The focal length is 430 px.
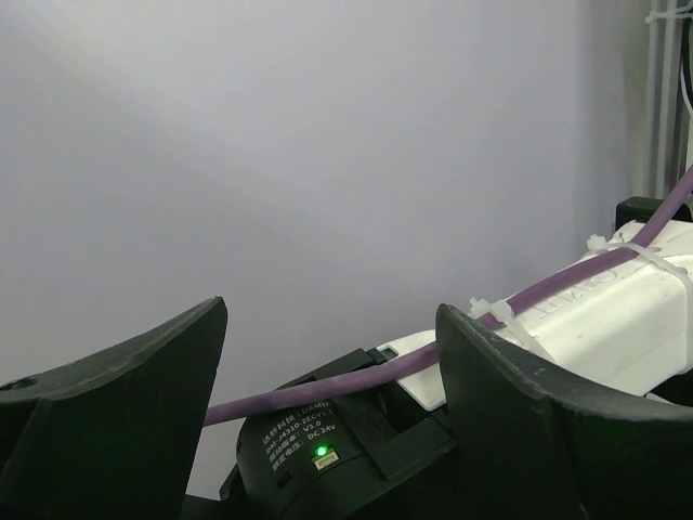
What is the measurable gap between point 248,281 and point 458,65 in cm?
32.6

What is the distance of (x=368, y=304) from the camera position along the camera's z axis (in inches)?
20.31

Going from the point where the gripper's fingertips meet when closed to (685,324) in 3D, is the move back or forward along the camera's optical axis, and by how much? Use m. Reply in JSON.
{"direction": "forward", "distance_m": 0.029}

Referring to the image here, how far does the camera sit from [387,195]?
476 mm

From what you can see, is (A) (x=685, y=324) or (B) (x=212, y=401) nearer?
(A) (x=685, y=324)

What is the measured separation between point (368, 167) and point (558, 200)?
249 millimetres

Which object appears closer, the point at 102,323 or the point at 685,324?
the point at 685,324

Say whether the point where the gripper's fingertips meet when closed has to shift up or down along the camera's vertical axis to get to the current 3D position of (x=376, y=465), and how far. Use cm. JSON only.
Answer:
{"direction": "down", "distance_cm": 3.9}

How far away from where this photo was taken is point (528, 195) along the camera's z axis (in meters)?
0.514

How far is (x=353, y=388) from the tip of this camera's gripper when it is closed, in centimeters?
2.8

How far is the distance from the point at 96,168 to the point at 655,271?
1.478ft

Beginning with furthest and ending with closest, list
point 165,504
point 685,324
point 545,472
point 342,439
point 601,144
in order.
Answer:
point 601,144
point 685,324
point 342,439
point 165,504
point 545,472

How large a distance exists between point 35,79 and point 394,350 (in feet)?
1.365

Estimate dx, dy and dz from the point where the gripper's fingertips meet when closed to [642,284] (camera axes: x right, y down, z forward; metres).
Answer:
(0.131, -0.009, 0.027)

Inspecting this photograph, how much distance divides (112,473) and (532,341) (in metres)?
0.140

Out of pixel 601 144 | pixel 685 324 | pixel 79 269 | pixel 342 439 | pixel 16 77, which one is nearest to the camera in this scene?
pixel 342 439

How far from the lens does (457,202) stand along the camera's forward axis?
49.6cm

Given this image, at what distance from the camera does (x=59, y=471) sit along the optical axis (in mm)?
66

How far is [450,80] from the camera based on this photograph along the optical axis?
45.2cm

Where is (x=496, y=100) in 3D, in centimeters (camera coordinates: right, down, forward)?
(16.8, -18.0, 46.7)

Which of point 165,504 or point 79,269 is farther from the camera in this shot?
point 79,269

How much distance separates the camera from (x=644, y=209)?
9.30 inches

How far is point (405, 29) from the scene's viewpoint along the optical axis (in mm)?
429

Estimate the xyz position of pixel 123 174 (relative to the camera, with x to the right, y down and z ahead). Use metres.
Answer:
(-0.219, -0.087, 0.416)

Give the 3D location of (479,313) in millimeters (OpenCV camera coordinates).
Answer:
(58, 22, 184)

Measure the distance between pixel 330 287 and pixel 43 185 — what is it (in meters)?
0.308

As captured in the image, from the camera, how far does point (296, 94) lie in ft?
1.397
